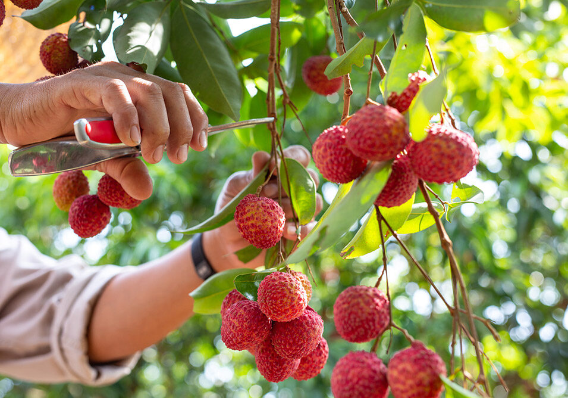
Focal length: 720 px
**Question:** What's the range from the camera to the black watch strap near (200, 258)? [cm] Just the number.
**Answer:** 78.7

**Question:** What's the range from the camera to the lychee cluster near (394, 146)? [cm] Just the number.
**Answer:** 33.5

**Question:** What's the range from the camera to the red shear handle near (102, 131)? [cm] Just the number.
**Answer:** 41.1

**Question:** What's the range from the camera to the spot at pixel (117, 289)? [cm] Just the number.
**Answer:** 87.6

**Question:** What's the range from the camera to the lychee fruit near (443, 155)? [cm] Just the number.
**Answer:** 33.4

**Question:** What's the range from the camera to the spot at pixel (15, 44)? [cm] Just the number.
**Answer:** 65.1

